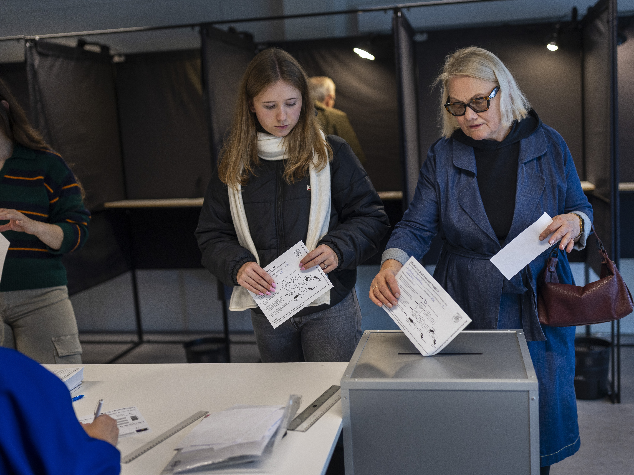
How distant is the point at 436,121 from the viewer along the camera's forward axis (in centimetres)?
256

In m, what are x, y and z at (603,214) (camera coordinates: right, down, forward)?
(1.46, -0.12, 2.92)

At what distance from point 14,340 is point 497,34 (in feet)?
11.3

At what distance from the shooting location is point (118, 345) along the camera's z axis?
4.60m

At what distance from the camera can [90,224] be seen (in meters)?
3.86

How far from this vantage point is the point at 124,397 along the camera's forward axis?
1491mm

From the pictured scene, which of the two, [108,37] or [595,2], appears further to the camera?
[108,37]

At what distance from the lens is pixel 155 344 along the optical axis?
4573 millimetres

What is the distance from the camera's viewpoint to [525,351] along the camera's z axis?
138 cm

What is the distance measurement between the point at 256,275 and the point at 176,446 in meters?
0.58

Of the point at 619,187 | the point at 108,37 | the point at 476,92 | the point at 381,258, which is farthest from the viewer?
the point at 108,37

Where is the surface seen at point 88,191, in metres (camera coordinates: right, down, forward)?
(-1.56, -0.31, 3.92)

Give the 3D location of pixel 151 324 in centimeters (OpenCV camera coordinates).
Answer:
(-140, 74, 486)

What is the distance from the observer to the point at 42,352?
200cm

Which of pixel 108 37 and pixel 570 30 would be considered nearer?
pixel 570 30

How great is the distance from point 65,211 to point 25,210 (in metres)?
0.14

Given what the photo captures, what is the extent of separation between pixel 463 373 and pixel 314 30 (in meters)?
3.50

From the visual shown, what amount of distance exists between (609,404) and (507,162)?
205cm

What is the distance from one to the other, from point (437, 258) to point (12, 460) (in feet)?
10.8

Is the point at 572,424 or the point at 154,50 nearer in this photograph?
the point at 572,424

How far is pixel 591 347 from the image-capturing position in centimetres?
331

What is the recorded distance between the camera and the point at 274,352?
1.81m

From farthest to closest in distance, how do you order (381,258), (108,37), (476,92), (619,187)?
1. (108,37)
2. (619,187)
3. (381,258)
4. (476,92)
